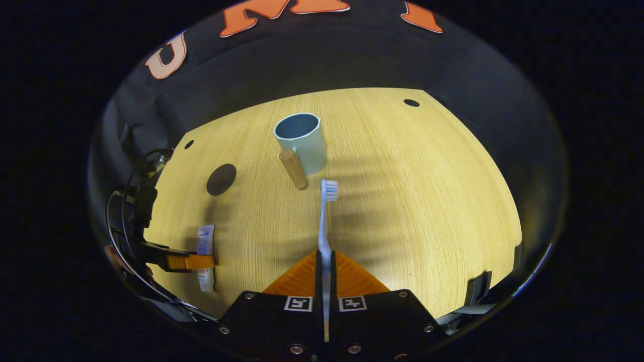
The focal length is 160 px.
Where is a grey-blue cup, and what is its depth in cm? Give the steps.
Pixel: (298, 128)
Endpoints: (282, 149), (323, 139)
Apparent size = sqrt((323 - 282)**2 + (149 - 139)**2) = 42 px
Actual size ~ 6.8 cm
Depth = focal length * actual size / apparent size = 160 * 6.8 / 42 = 25.9 cm
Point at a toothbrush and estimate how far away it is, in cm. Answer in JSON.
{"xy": [329, 185], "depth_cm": 18.2}
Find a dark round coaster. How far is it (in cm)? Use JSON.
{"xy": [222, 177], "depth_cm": 33.2}
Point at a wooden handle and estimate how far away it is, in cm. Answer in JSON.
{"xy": [287, 155], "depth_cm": 21.5}
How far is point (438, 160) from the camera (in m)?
0.27
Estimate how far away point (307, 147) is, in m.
0.24
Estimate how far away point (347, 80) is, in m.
0.48
